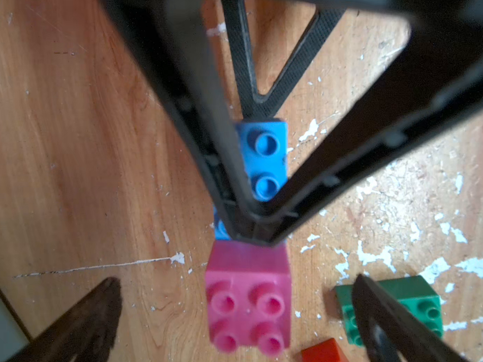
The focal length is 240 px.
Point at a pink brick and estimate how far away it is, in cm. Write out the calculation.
Position in the image: (249, 282)
Endpoints: (206, 297), (290, 300)
Apparent span = sqrt((290 - 206)^2 + (300 - 297)^2) = 84 px
Real span: about 3.0 cm
Distance from the camera = focal length * real span / apparent span = 240 * 3.0 / 84 = 8.6 cm
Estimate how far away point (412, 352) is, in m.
0.063
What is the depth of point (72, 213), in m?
0.203
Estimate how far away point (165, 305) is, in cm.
21.1
